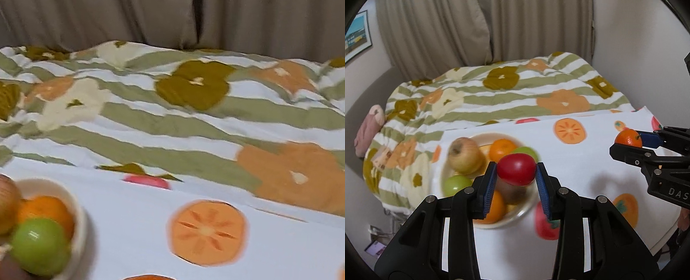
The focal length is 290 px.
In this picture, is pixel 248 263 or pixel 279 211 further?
pixel 279 211

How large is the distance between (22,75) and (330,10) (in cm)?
131.0

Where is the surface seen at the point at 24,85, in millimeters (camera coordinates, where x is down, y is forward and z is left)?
(-262, 1087, 598)

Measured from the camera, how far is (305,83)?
3.123 ft

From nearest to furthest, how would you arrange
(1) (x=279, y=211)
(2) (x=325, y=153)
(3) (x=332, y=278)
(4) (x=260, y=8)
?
1. (3) (x=332, y=278)
2. (1) (x=279, y=211)
3. (2) (x=325, y=153)
4. (4) (x=260, y=8)

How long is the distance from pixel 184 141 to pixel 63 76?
29.21 inches

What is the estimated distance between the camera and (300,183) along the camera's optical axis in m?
0.568

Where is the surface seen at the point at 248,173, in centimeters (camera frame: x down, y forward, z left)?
(6.6, 59.7, -16.0)

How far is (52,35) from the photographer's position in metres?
1.444

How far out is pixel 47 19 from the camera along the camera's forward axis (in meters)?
1.386

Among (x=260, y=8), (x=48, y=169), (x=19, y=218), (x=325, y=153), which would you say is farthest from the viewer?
(x=260, y=8)

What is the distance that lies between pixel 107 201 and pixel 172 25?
38.58 inches

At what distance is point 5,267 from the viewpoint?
21.7 centimetres

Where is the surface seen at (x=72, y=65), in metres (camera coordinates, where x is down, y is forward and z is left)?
(-0.374, 1.289, 0.452)

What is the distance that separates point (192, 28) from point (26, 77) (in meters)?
0.719

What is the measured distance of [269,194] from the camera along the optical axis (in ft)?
1.803

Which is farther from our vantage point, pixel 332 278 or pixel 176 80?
pixel 176 80

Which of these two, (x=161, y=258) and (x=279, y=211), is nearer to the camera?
(x=161, y=258)

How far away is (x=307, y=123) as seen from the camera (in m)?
0.696

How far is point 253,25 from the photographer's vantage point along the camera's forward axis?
45.08 inches

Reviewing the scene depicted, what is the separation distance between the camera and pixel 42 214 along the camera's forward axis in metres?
0.261

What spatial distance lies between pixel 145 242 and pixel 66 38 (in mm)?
1464

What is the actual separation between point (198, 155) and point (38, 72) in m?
0.896
